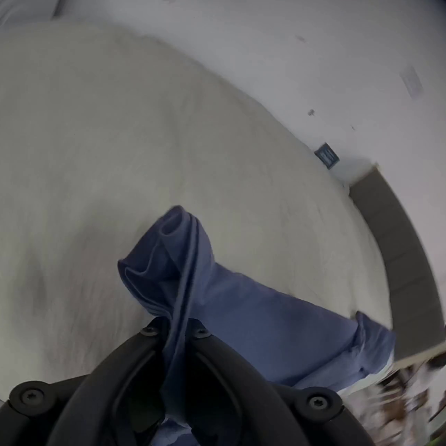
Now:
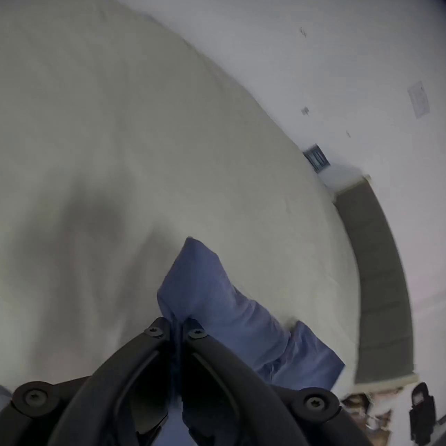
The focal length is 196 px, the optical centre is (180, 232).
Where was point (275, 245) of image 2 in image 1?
[316, 240]
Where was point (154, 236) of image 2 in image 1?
[238, 242]
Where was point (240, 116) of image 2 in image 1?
[260, 126]
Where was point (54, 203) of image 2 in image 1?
[153, 220]
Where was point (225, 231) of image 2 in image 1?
[282, 232]
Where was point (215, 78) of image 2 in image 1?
[228, 92]
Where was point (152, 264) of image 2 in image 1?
[243, 266]
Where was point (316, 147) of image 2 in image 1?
[325, 145]
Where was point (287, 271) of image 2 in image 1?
[329, 262]
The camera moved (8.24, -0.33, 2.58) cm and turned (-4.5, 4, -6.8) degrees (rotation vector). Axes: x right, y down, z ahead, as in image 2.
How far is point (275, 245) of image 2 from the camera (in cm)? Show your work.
Match in image 1: (316, 240)
Lens distortion: too large to triangulate
Depth ≈ 36.2 cm
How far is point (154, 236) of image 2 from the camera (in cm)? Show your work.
Match in image 1: (238, 242)
Lens distortion: small
Without the rotation = (238, 242) rotated by (4.5, -4, 6.8) degrees = (223, 232)
Parallax in x = 223 - 154 = 69 px
Pixels from centre = 223 - 180 = 43 px
Depth = (focal length × move right - pixels from centre × move ahead) / parallax = (196 × 8.24 - 43 × 2.58) / 69 = (1615.04 - 110.94) / 69 = 1504.1 / 69 = 21.8 cm
